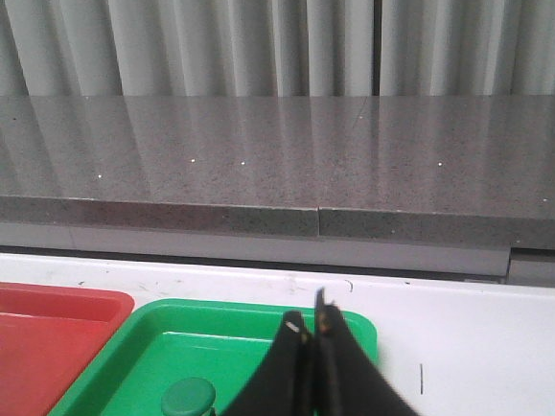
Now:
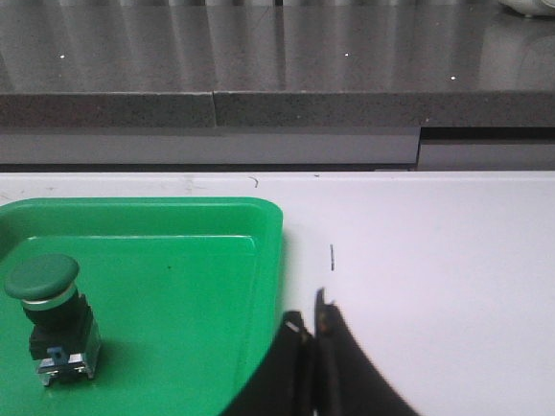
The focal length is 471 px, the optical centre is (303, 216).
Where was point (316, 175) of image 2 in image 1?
[407, 283]
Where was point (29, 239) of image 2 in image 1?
[164, 333]
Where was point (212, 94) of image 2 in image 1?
[317, 210]
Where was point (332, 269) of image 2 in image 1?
[421, 393]
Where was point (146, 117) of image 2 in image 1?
[260, 225]
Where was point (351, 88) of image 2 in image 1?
[443, 208]
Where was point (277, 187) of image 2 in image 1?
[370, 293]
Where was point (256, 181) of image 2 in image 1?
[351, 285]
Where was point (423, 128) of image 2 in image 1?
[513, 248]
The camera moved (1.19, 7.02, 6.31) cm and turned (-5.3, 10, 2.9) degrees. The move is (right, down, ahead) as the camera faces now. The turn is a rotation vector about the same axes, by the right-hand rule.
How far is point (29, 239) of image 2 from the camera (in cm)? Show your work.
In image 1: (164, 333)
Lens distortion: small
Corrected for the turn = (164, 333) rotated by (5.3, -10, -2.9) degrees = (78, 303)
Disparity in y = 303 − 239 = 64 px
Pixels from centre = 303 − 216 = 87 px
Depth = (focal length × move down − pixels from centre × move ahead) / disparity = (471 × 7.02 − 87 × 6.31) / 64 = (3306.42 − 548.97) / 64 = 2757.45 / 64 = 43.1 cm
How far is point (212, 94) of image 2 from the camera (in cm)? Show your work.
In image 1: (317, 210)
Lens distortion: small
Corrected for the turn = (317, 210) rotated by (5.3, -10, -2.9) degrees = (233, 167)
Disparity in y = 167 − 94 = 73 px
Pixels from centre = 167 − 216 = -49 px
Depth = (focal length × move down − pixels from centre × move ahead) / disparity = (471 × 7.02 − (-49) × 6.31) / 73 = (3306.42 − (-309.19)) / 73 = 3615.61 / 73 = 49.5 cm
